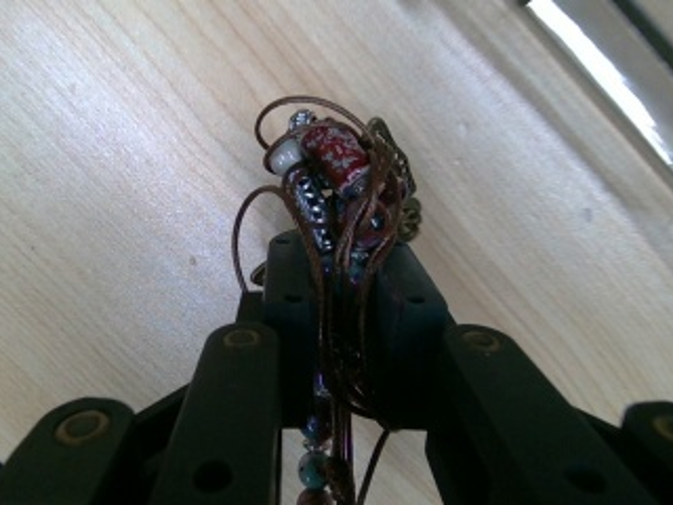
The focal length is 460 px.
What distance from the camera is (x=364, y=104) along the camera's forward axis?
0.394 ft

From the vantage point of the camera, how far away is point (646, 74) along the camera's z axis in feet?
0.400

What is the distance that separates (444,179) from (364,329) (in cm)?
5.5

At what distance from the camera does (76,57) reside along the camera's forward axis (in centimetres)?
11.4

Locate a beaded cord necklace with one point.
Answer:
[337,179]

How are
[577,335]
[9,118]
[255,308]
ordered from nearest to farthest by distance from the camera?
[255,308] < [9,118] < [577,335]

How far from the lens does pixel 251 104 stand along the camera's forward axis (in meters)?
0.119

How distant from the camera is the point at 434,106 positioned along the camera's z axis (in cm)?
12.1

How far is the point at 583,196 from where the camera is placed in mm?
128

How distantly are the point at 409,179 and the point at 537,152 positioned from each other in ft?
0.122

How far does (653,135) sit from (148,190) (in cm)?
13.4

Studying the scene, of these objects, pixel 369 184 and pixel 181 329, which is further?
pixel 181 329

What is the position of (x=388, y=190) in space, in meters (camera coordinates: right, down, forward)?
(0.010, -0.012, 0.091)

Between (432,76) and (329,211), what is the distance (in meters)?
0.054

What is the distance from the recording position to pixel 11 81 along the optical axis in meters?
0.114

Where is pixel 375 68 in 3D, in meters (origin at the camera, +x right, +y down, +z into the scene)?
(0.010, -0.047, 0.118)

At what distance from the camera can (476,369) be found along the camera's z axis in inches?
2.64

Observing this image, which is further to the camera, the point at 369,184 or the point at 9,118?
the point at 9,118
